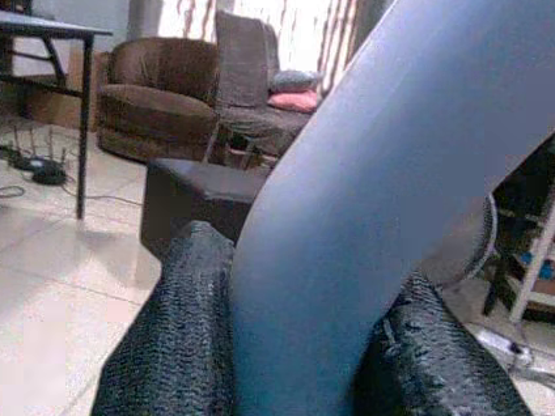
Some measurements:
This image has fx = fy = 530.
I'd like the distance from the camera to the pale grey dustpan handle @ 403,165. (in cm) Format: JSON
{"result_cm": 6}
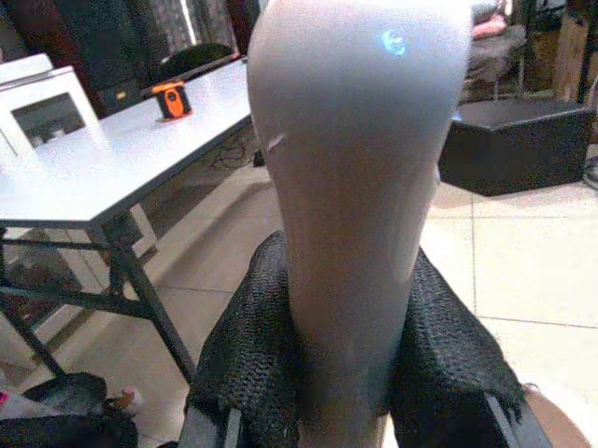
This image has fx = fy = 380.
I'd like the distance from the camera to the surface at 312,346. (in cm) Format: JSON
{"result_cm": 6}
